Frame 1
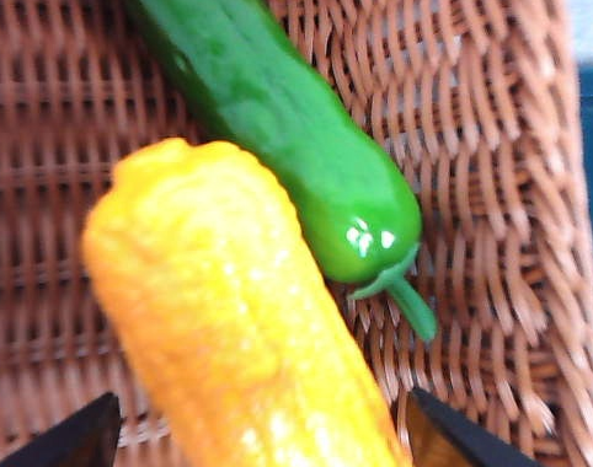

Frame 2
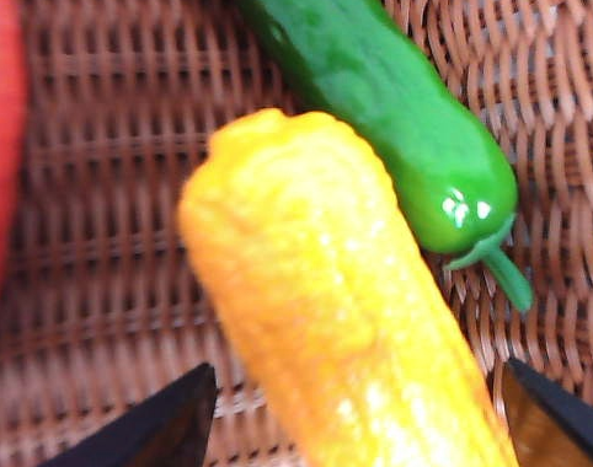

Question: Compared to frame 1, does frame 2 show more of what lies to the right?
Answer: No

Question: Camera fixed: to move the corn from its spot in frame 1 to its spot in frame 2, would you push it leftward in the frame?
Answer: No

